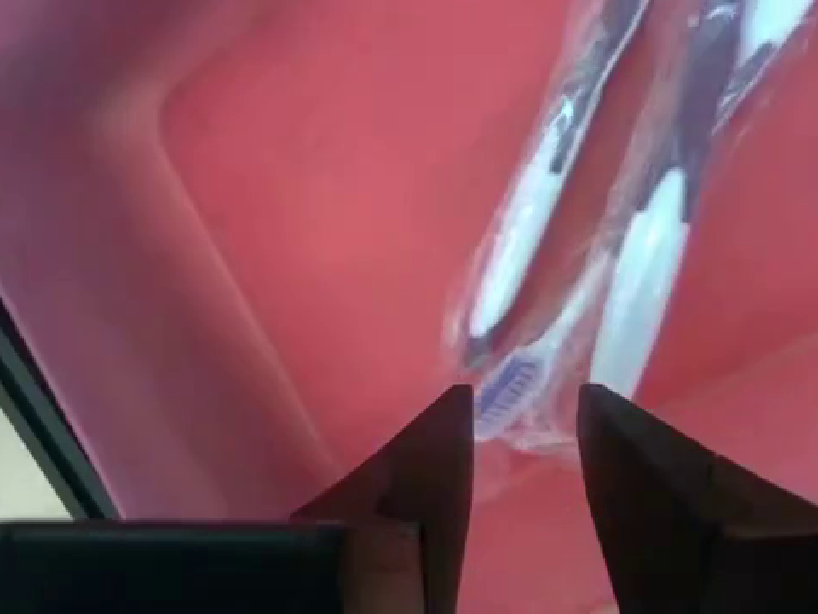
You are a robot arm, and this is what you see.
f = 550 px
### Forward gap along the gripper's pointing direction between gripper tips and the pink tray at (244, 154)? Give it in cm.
8.7 cm.

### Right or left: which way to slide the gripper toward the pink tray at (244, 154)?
Left.

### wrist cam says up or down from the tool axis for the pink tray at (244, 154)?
Up.

